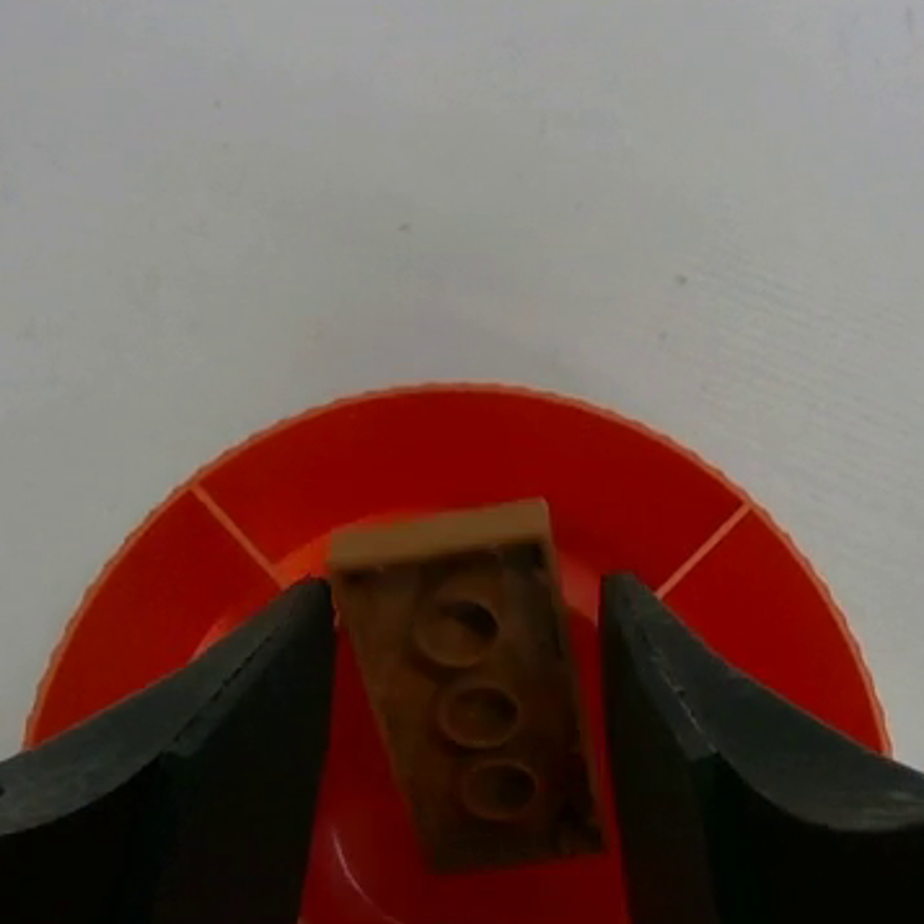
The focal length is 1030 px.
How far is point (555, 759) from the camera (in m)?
0.141
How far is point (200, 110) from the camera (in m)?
0.327
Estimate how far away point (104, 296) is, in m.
0.303
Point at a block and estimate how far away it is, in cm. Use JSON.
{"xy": [449, 601], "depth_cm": 13.3}
